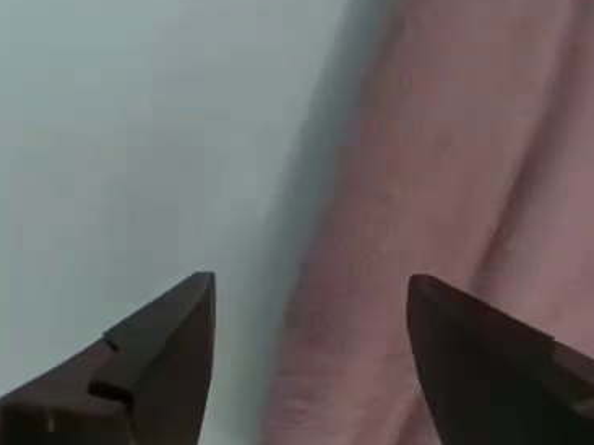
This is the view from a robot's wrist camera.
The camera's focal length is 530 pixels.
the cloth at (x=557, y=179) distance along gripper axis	8 cm.
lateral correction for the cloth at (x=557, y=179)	Right.
